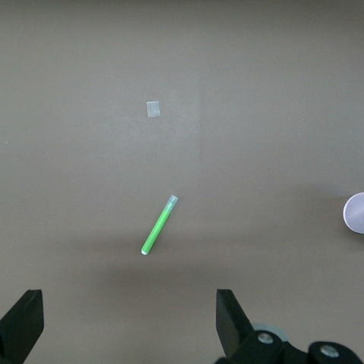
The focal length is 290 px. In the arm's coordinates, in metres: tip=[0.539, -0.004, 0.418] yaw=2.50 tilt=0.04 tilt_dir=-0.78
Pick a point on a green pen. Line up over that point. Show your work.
Green pen: pixel (160, 225)
Where the gripper would land: (152, 199)
Error right in the picture ≈ 0.013 m
Error up in the picture ≈ -0.051 m
Picture right, in the arm's axes = (cos(yaw), sin(yaw)) = (cos(2.50), sin(2.50)) = (-0.801, 0.598)
Picture up, in the arm's axes = (-sin(yaw), cos(yaw)) = (-0.598, -0.801)
Move = error right * picture right + error up * picture up = 0.013 * (-0.801, 0.598) + (-0.051) * (-0.598, -0.801) = (0.020, 0.049) m
New position = tip + move = (0.539, -0.004) + (0.020, 0.049) = (0.559, 0.045) m
Length of the move = sqrt(0.020^2 + 0.049^2) = 0.053 m
Lined up to begin with (within 0.02 m)? 0.053 >= 0.02, so no
